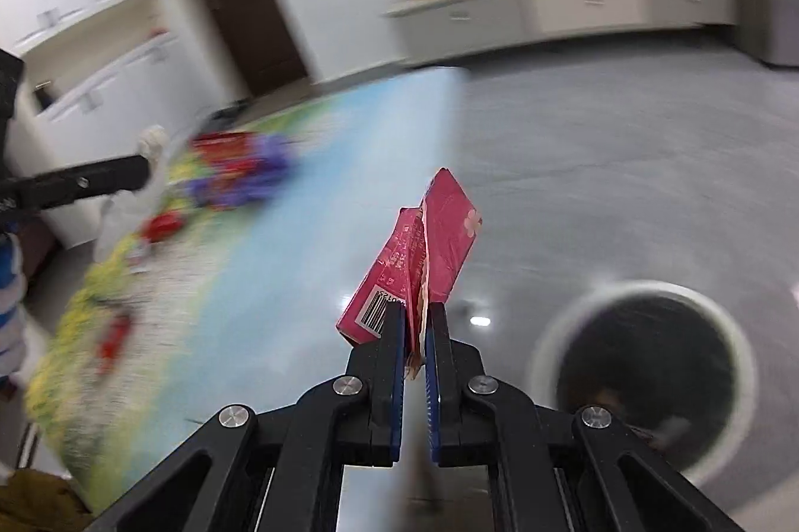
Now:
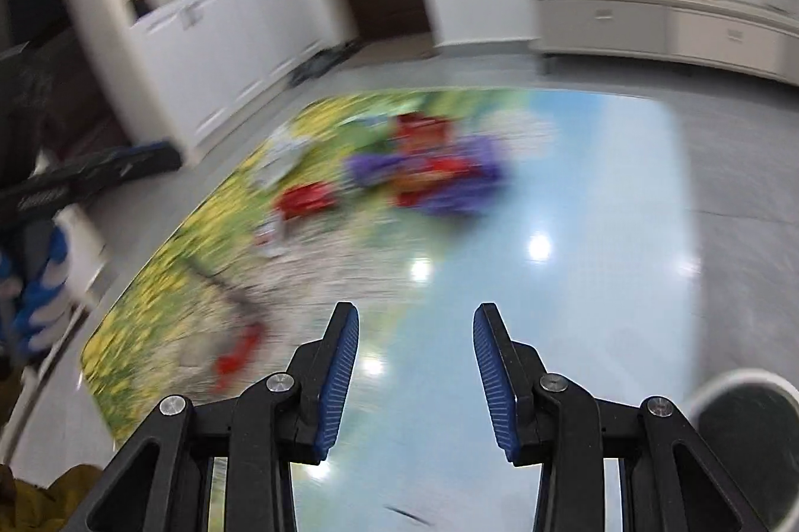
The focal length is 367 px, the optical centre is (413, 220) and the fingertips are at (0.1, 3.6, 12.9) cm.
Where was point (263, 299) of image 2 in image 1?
[132, 302]
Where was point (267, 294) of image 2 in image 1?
[135, 298]
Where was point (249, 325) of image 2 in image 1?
[120, 317]
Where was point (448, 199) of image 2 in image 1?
[242, 192]
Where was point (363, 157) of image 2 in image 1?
[199, 181]
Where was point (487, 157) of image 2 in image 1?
[273, 152]
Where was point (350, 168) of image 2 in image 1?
[187, 192]
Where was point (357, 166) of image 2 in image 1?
[196, 190]
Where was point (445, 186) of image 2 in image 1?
[241, 184]
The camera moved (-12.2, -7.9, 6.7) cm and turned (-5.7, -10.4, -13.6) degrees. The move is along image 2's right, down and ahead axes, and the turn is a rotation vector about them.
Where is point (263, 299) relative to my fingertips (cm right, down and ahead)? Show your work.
In image 1: (132, 302)
Lens distortion: noticeable, but triangulation still works here
With the camera's turn undone = (132, 302) rotated by (5.7, 10.4, 13.6) degrees = (221, 205)
Shift in y = 205 - 299 = -94 px
Pixels from centre = 205 - 220 = -15 px
Depth = (focal length * move down - pixels from centre * move ahead) / shift = (367 * (-7.9) - (-15) * 6.7) / (-94) = (-2899.3 - (-100.5)) / (-94) = -2798.8 / (-94) = 29.8 cm
Right of the camera ≈ -13.2 cm
Down from the camera ≈ 7.0 cm
Offset = (right, down, depth) - fingertips = (-13.2, 7.0, 29.8) - (0.1, 3.6, 12.9) = (-13.3, 3.4, 16.9) cm
Between the fingers? no
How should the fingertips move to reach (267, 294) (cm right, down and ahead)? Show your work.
In image 1: (135, 298)
Lens distortion: noticeable, but triangulation still works here
With the camera's turn undone = (135, 298) rotated by (5.7, 10.4, 13.6) degrees = (224, 202)
Shift in y = 202 - 294 = -92 px
Pixels from centre = 202 - 220 = -18 px
Depth = (focal length * move down - pixels from centre * move ahead) / shift = (367 * (-7.9) - (-18) * 6.7) / (-92) = (-2899.3 - (-120.6)) / (-92) = -2778.7 / (-92) = 30.2 cm
Right of the camera ≈ -12.9 cm
Down from the camera ≈ 6.6 cm
Offset = (right, down, depth) - fingertips = (-12.9, 6.6, 30.2) - (0.1, 3.6, 12.9) = (-13.0, 3.0, 17.3) cm
Between the fingers? no
